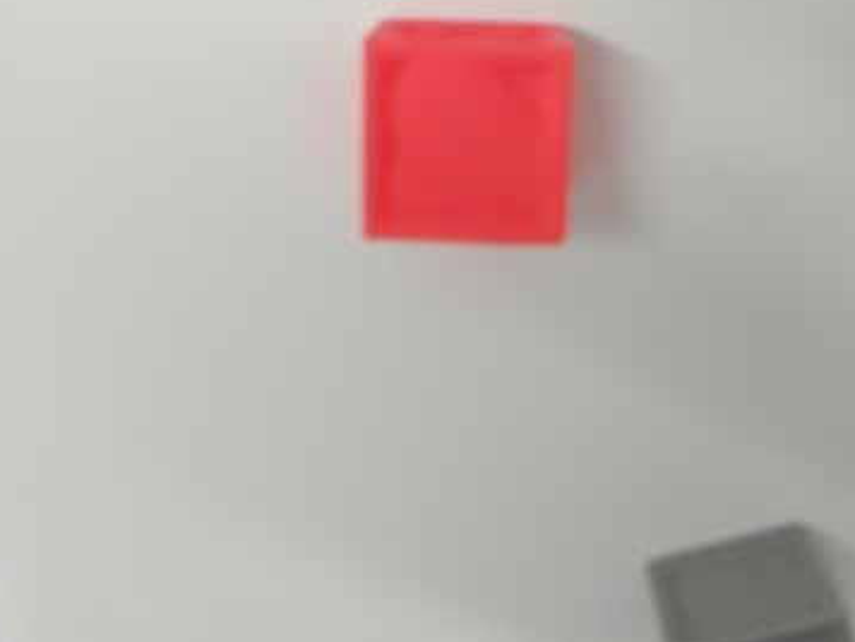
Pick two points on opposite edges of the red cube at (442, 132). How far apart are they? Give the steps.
Actual size ≈ 5.2 cm
Edge pixels: (366, 132), (567, 132)
Apparent size = 567 - 366 = 201 px
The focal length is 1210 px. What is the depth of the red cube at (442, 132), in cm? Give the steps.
Distance = focal length * actual size / apparent size = 1210 * 5.2 / 201 = 31.3 cm
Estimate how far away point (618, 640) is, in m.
0.418
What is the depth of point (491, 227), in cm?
32.1
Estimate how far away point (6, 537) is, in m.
0.406
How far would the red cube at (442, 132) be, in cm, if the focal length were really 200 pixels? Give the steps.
Distance = focal length * actual size / apparent size = 200 * 5.2 / 201 = 5.2 cm
